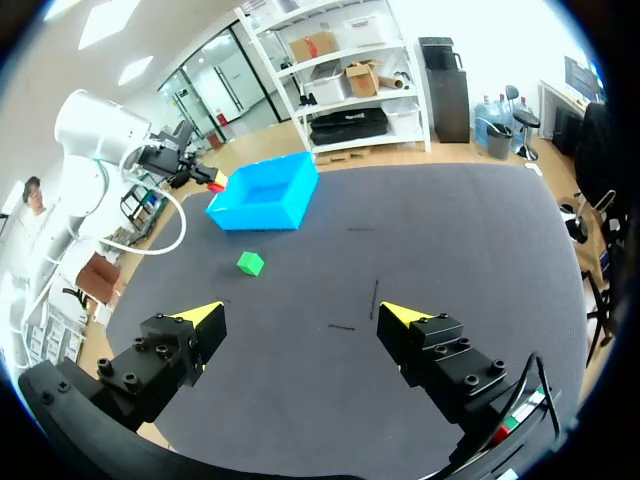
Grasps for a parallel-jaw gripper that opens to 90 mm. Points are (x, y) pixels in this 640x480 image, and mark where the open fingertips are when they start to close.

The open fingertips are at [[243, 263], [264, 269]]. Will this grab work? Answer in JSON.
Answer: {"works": true}

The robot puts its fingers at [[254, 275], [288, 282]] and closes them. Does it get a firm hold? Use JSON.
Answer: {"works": false, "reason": "finger_hits_object"}

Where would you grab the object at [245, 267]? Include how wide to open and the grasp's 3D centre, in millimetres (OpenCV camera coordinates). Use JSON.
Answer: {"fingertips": [[246, 281], [260, 252]], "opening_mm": 64, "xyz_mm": [-99, 61, 372]}

